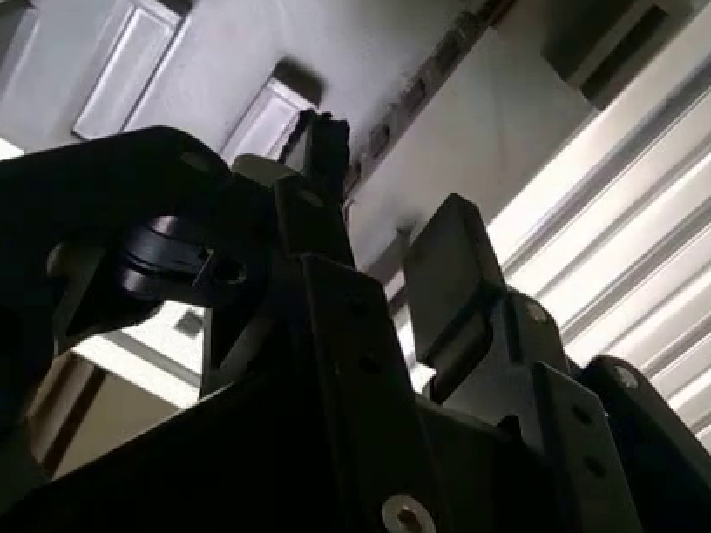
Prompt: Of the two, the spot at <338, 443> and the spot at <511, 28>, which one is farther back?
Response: spot at <511, 28>

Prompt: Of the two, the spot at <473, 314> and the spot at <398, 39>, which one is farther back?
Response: spot at <398, 39>

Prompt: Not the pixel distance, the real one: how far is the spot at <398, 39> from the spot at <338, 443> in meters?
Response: 0.158

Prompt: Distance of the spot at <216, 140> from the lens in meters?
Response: 0.220

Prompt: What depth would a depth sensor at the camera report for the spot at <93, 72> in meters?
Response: 0.202

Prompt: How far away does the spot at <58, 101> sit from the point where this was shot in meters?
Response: 0.214

